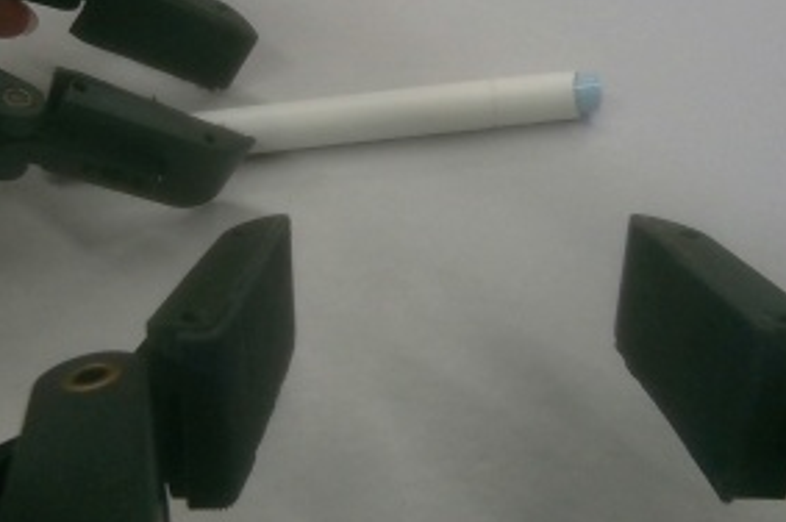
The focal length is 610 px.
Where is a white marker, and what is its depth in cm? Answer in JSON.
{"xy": [554, 98], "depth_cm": 16.2}
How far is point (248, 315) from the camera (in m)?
0.072
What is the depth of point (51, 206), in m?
0.159
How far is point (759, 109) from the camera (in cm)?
16.6
